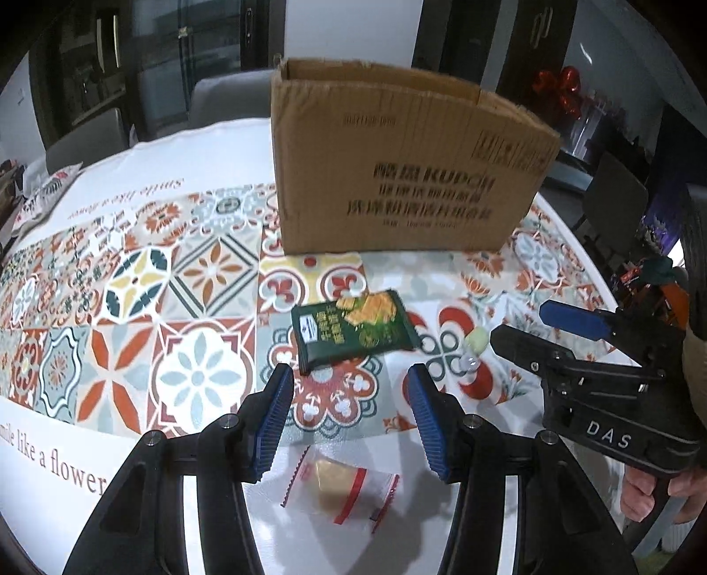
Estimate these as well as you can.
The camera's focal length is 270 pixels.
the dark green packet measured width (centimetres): 5
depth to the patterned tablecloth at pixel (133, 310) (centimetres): 19
